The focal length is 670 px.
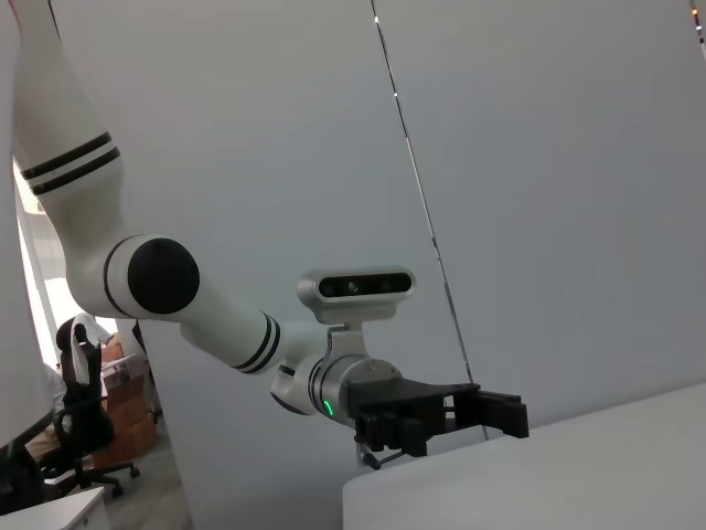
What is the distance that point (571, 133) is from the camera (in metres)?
0.871

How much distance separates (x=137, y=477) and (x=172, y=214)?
11.996 ft

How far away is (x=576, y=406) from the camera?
2.950 feet

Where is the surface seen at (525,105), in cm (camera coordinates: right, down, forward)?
(21.4, -20.9, 87.0)

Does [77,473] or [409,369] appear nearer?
[409,369]

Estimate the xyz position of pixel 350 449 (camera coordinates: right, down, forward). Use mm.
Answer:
(-14, 247, 903)

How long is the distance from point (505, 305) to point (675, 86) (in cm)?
35.2

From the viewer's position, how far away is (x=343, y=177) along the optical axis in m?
0.882

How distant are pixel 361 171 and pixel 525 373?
34.8 centimetres

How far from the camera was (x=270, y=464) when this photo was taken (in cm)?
90.6

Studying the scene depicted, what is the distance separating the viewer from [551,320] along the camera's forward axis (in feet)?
2.924

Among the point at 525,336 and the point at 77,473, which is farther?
the point at 77,473

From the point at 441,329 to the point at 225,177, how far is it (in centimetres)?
35.2

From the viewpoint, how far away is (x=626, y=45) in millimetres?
861

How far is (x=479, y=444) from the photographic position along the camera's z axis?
887mm

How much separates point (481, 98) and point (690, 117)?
0.876 feet

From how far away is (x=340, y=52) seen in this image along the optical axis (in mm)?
869

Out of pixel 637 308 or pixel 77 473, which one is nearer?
pixel 637 308

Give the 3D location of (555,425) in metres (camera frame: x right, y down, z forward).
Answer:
(0.255, 0.209, 0.882)

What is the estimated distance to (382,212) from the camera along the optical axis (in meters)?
0.884
